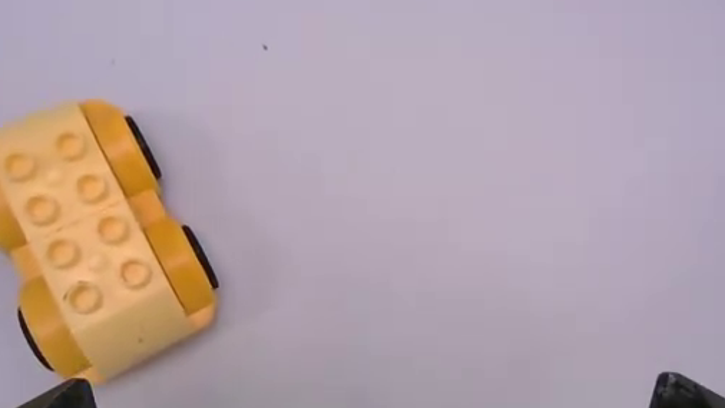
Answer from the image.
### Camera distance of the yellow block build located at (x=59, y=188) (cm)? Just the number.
17.8

